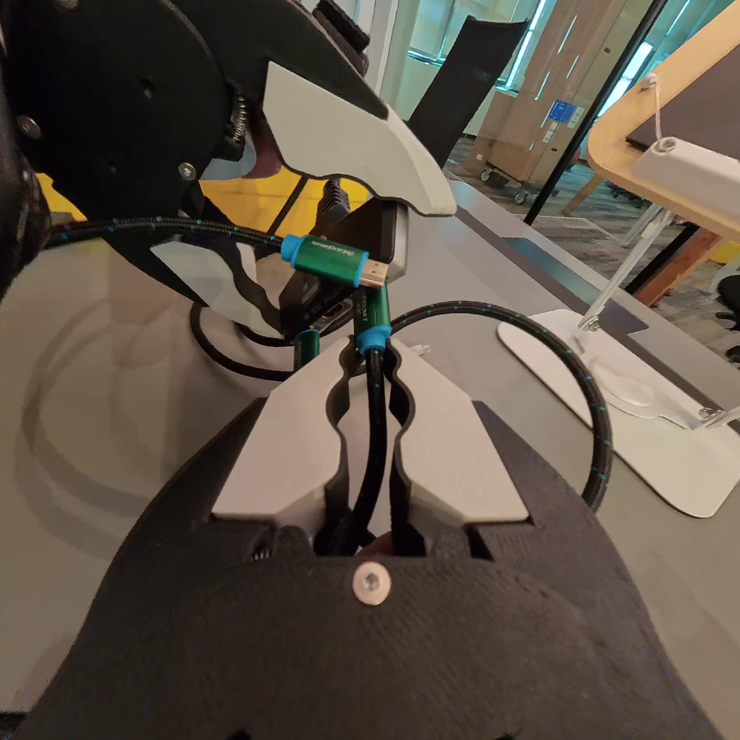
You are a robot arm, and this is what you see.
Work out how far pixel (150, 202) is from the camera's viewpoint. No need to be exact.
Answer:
approximately 12 centimetres
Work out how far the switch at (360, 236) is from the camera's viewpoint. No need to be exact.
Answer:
approximately 14 centimetres
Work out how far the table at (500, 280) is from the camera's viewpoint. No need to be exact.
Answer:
approximately 43 centimetres
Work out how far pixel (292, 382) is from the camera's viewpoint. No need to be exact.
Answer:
approximately 10 centimetres
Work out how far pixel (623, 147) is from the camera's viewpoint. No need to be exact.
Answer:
approximately 25 centimetres
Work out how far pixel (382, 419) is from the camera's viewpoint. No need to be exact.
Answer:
approximately 12 centimetres
